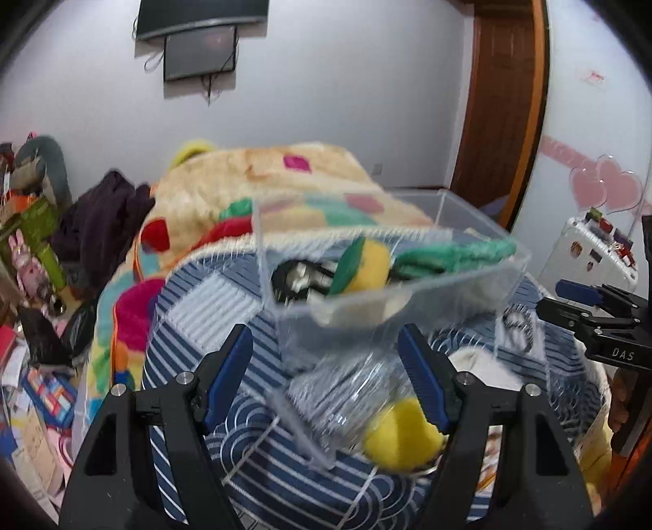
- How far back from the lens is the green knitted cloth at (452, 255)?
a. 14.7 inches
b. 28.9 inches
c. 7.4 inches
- c.
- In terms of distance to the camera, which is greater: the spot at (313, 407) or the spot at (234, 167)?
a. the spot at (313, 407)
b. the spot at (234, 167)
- b.
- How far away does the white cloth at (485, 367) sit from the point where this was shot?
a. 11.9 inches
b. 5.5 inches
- b.
